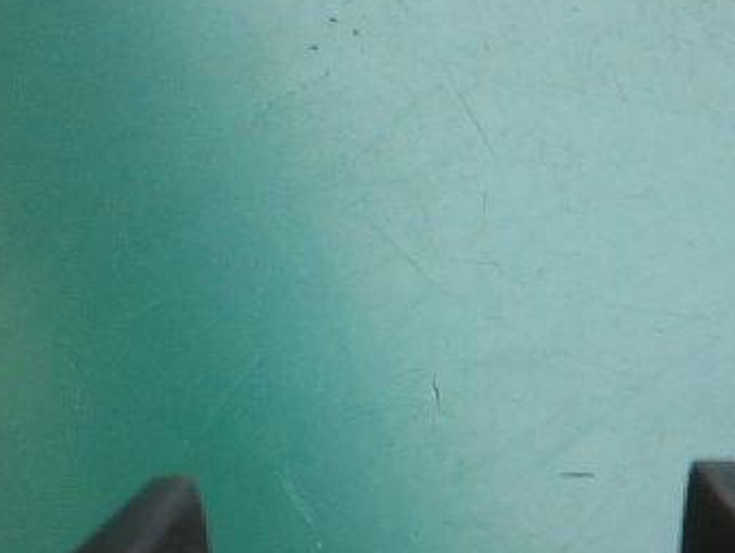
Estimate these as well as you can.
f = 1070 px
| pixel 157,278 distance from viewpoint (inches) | 14.3 |
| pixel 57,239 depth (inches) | 14.7 |
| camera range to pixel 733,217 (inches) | 13.5 |
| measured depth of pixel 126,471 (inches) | 13.4 |
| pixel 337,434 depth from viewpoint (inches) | 13.2 |
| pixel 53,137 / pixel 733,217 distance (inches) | 9.3 |
